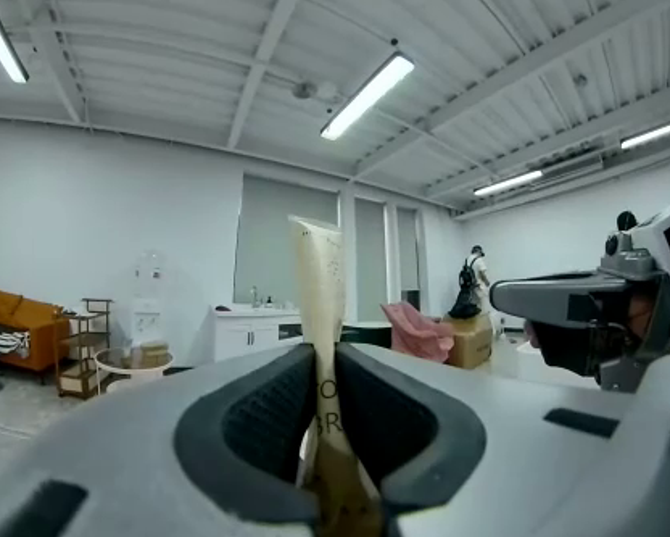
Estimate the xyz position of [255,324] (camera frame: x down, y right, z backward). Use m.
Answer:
(0.603, -0.818, -2.465)

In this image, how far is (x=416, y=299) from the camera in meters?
4.604

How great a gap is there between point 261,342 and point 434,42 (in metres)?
3.223

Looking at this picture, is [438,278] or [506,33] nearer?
[506,33]

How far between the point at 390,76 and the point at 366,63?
0.428 meters

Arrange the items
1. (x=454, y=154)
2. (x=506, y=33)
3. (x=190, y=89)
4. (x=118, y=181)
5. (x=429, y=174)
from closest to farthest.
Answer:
(x=506, y=33)
(x=190, y=89)
(x=118, y=181)
(x=454, y=154)
(x=429, y=174)

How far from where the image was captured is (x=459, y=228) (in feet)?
17.563

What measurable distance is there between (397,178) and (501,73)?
2.551 metres

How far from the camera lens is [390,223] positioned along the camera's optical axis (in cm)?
426.3

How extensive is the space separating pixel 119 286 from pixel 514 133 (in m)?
5.169

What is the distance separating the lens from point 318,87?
1.571 metres

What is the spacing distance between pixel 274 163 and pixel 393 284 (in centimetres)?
277.3

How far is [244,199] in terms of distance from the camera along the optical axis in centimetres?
297.7

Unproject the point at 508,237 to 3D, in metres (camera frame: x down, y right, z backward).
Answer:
(-0.511, 3.540, -4.398)

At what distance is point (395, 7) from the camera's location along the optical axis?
1.087 m

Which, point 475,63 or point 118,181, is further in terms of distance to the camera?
point 118,181

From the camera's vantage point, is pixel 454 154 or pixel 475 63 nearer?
pixel 475 63

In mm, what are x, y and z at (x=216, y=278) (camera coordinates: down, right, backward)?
(146, -1399, -2720)

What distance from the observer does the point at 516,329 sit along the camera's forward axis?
4178mm

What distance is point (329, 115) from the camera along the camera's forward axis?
237.5 cm

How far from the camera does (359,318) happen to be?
12.735ft

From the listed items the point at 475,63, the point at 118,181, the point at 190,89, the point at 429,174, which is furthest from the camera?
the point at 429,174

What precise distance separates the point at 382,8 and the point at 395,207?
3381mm
